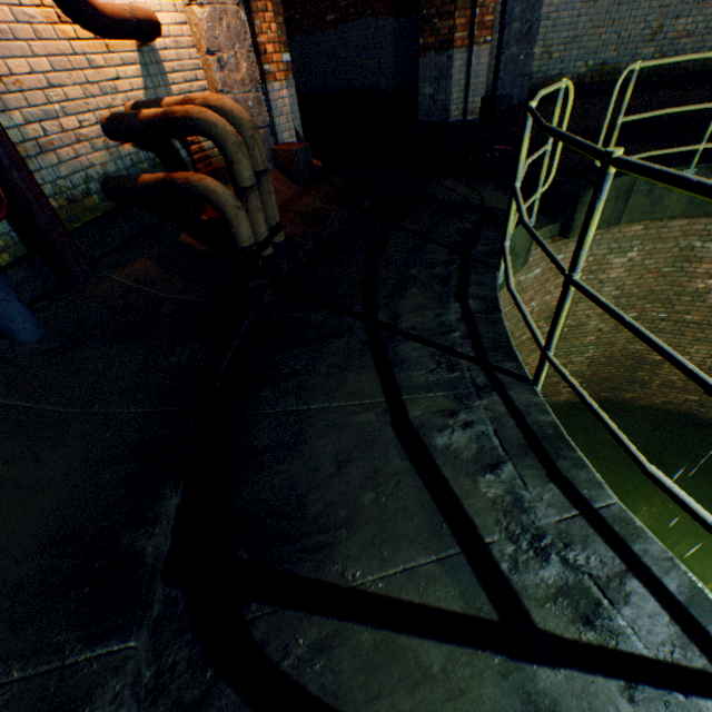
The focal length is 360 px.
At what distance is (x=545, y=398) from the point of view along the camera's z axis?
816 cm

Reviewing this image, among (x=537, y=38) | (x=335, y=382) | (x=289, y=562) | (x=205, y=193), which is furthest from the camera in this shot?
(x=537, y=38)

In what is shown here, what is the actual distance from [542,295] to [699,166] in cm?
247

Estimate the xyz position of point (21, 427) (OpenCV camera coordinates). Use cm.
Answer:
(-178, 38, 190)

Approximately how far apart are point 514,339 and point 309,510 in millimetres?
5755

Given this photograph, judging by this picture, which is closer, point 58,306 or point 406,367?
point 406,367

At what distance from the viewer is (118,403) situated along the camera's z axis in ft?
6.94

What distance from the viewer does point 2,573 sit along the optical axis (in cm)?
141

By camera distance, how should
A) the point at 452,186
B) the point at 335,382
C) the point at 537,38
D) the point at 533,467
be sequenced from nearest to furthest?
the point at 533,467 → the point at 335,382 → the point at 452,186 → the point at 537,38

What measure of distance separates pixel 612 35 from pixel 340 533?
9604 millimetres

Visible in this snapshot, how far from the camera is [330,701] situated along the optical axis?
1.16 m

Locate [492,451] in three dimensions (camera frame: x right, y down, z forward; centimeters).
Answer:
(69, 48, 180)

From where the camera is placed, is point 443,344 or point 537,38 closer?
point 443,344

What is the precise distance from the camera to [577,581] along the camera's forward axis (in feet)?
4.42

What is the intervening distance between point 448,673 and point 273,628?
2.08 feet

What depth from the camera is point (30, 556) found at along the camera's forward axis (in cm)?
146

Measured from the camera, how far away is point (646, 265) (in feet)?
19.9

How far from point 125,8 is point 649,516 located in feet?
46.6

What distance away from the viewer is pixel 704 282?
6.11 m

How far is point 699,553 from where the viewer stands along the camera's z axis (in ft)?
30.4

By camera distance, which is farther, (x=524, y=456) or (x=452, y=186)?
(x=452, y=186)

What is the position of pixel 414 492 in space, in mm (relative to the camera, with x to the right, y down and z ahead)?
(275, 642, 1676)

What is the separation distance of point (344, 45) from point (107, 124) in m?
8.61
